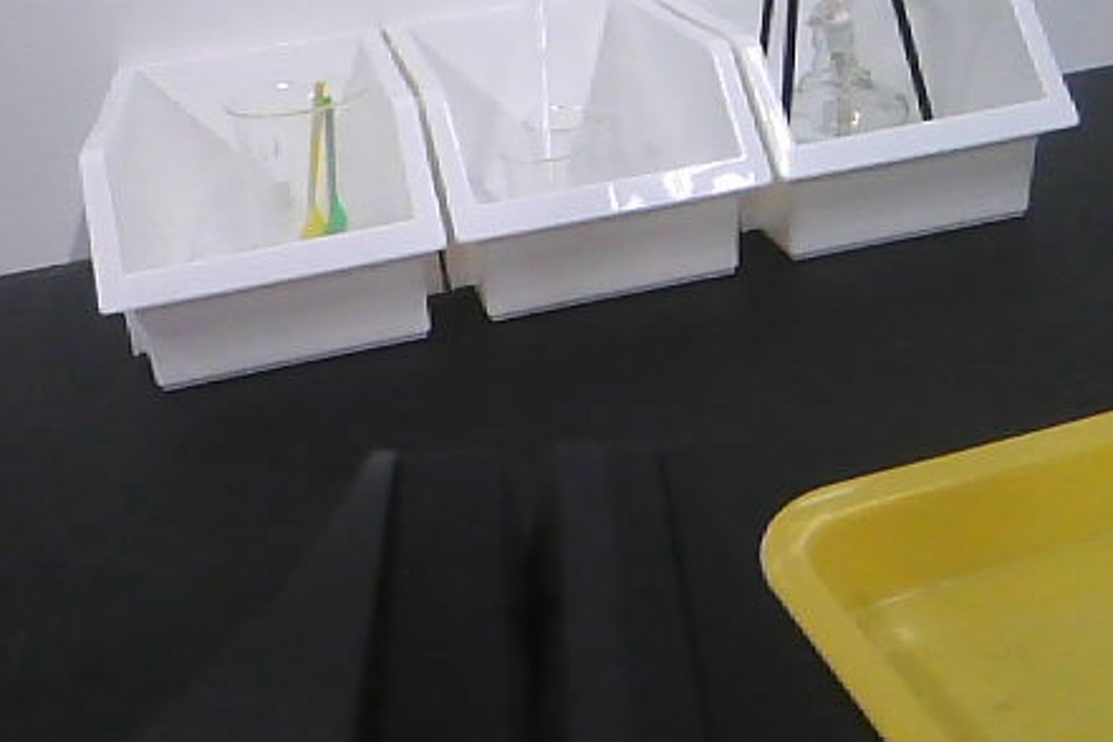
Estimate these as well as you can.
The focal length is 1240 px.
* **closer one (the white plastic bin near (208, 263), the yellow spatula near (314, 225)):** The white plastic bin
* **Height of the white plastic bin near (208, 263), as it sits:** 10.9 centimetres
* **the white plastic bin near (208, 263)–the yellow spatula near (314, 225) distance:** 13.6 centimetres
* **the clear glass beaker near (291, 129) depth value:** 73.4 centimetres
